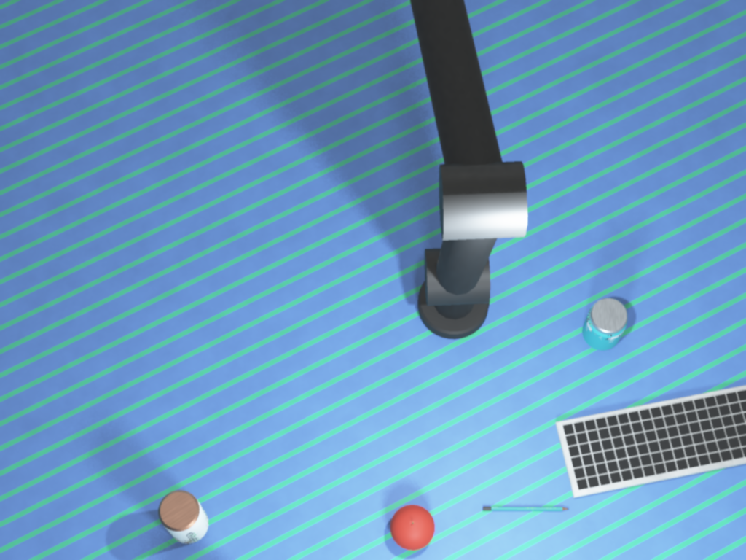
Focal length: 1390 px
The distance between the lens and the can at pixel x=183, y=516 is 2.19 m.
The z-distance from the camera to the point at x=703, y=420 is 2.35 m.
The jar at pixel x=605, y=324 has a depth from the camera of 2.32 m.
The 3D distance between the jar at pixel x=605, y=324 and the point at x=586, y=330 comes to 0.06 m.
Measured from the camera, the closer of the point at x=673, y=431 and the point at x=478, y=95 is the point at x=478, y=95.
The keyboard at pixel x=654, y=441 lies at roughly 2.34 m from the camera.
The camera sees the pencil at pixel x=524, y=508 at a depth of 2.31 m.
